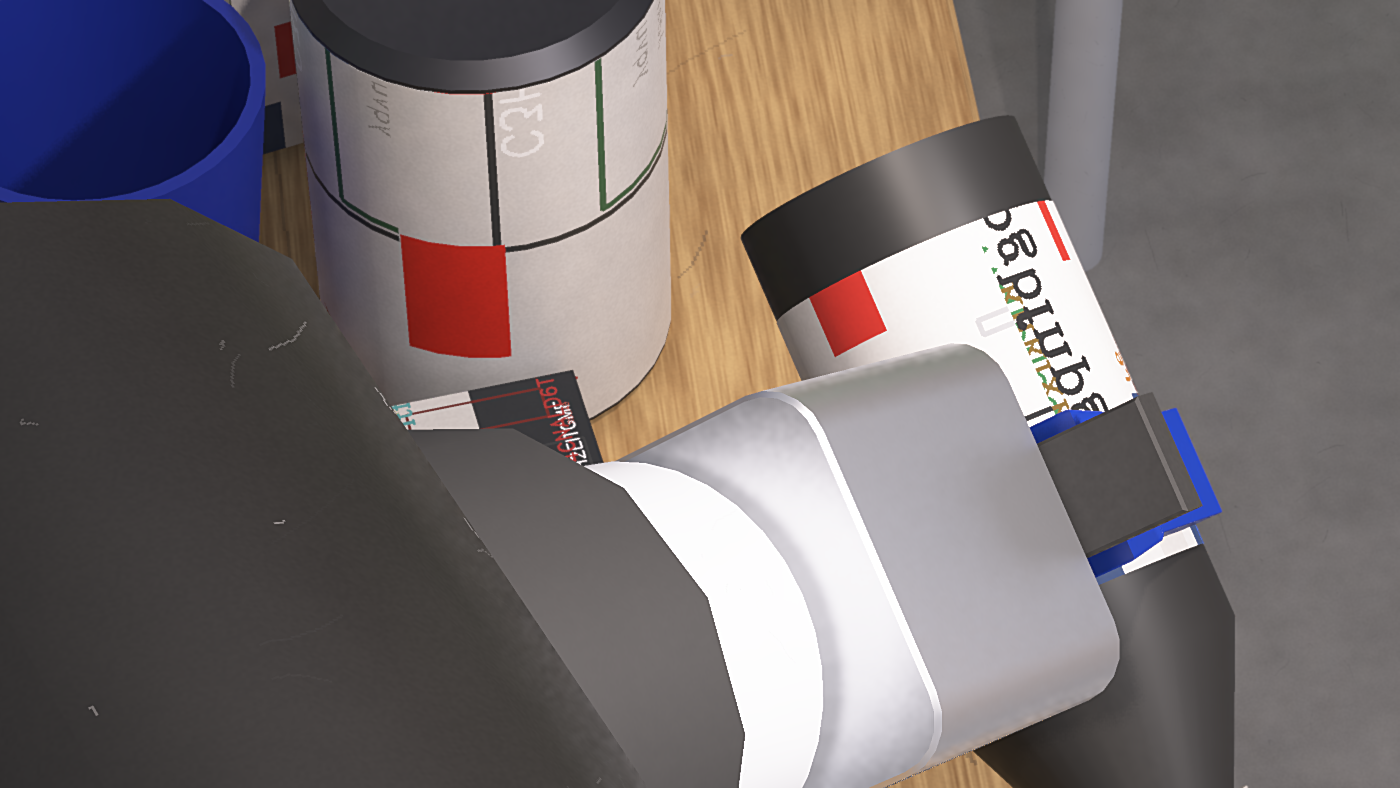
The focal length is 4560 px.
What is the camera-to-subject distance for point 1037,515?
64.5 cm

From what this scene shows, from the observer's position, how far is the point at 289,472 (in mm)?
509

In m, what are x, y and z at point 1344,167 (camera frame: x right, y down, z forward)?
(0.292, -0.103, 2.063)

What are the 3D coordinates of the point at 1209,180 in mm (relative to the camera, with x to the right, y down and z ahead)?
(230, -96, 2059)

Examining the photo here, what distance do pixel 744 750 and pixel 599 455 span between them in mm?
323

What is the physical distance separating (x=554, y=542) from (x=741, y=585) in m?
0.050

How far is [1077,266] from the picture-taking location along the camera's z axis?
72.4 cm

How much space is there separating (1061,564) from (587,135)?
10.39 inches

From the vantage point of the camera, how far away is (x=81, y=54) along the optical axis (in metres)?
0.923

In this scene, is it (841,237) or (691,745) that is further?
(841,237)

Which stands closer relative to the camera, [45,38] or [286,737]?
[286,737]

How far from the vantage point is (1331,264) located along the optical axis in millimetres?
2023

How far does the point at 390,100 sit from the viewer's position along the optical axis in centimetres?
87.5

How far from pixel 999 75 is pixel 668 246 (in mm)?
1172

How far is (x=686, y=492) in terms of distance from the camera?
608 millimetres

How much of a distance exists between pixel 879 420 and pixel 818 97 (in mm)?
403

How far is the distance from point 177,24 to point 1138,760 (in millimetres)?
301

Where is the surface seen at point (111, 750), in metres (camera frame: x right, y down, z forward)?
(-0.061, 0.037, 0.475)

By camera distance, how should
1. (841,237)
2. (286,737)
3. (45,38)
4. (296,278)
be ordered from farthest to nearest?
(45,38) > (841,237) > (296,278) > (286,737)

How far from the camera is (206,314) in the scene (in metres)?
0.527

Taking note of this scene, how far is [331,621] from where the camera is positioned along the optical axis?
0.491 m

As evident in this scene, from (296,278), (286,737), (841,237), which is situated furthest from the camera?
(841,237)
